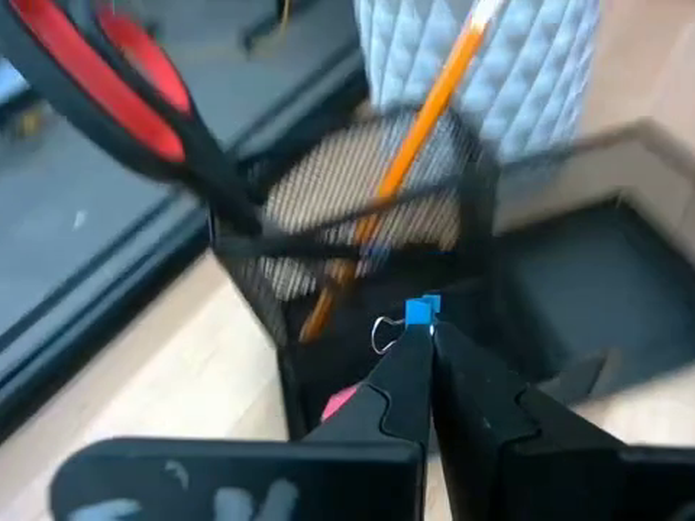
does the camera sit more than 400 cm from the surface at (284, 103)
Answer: No
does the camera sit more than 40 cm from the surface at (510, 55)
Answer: No
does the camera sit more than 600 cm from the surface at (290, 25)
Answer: No
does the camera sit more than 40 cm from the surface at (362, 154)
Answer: No
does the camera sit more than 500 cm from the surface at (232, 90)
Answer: No
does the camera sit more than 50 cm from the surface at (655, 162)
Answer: No
